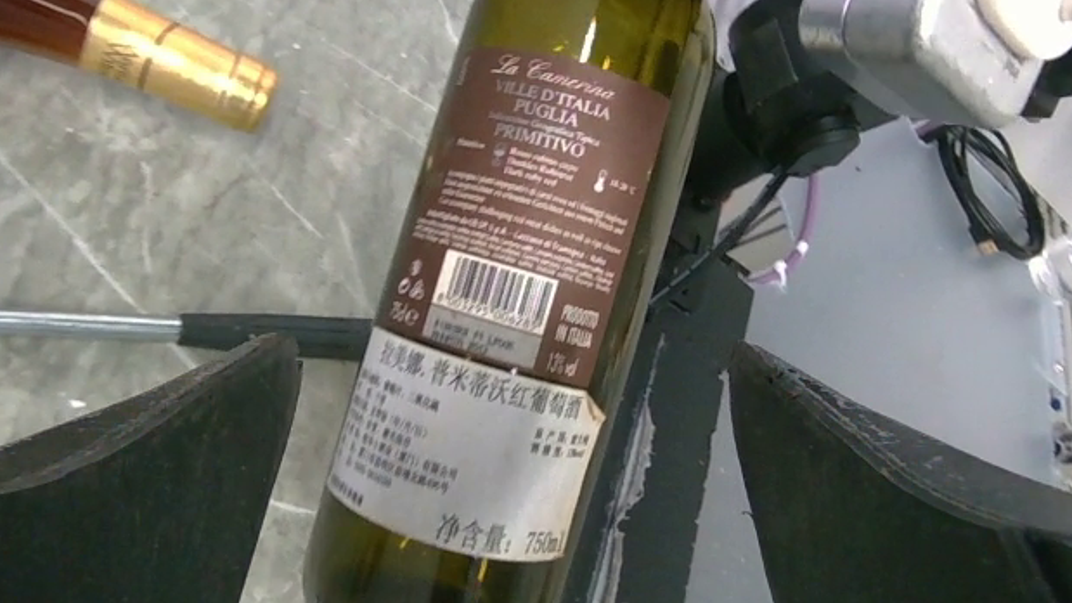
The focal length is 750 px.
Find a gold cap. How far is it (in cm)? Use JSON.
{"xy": [142, 51], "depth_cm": 25.9}
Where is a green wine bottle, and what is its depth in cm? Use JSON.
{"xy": [490, 383], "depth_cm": 17.4}
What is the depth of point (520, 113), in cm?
18.2
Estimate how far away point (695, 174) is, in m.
0.441
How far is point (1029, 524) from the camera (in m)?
0.065
